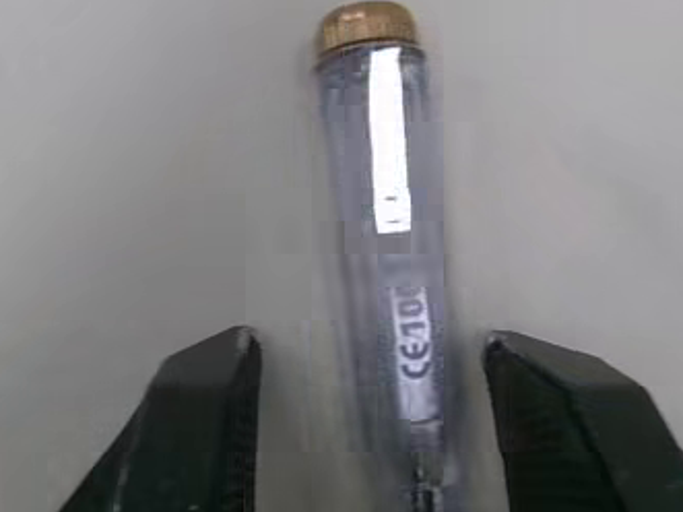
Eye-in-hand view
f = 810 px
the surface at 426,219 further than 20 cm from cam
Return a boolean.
False
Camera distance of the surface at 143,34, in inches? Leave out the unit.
4.2
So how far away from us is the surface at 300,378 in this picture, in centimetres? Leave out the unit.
10.1
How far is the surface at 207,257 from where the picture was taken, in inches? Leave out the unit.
4.0
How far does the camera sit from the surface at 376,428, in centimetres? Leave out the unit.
10.0
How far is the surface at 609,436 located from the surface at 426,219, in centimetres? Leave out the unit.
4.1
